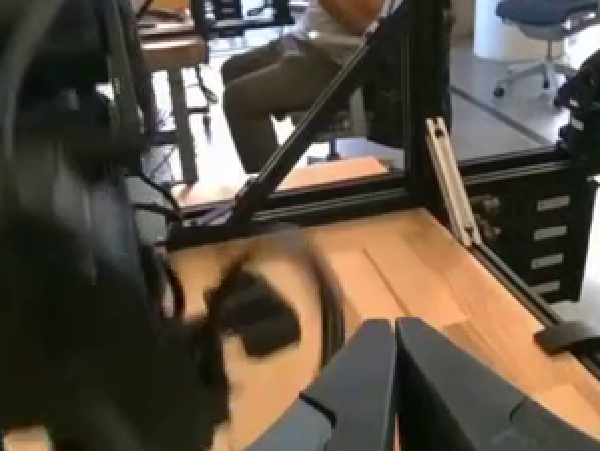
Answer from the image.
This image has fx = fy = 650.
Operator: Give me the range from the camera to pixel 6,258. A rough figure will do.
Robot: Pixel 6,258 appears at a camera distance of 18 cm.
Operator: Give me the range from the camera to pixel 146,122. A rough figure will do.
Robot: Pixel 146,122 appears at a camera distance of 24 cm.
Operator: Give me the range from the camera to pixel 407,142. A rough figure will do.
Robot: Pixel 407,142 appears at a camera distance of 73 cm.
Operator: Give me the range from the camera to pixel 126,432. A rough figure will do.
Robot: Pixel 126,432 appears at a camera distance of 21 cm.
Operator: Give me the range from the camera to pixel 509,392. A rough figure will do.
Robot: Pixel 509,392 appears at a camera distance of 7 cm.
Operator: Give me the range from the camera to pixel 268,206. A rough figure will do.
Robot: Pixel 268,206 appears at a camera distance of 76 cm.
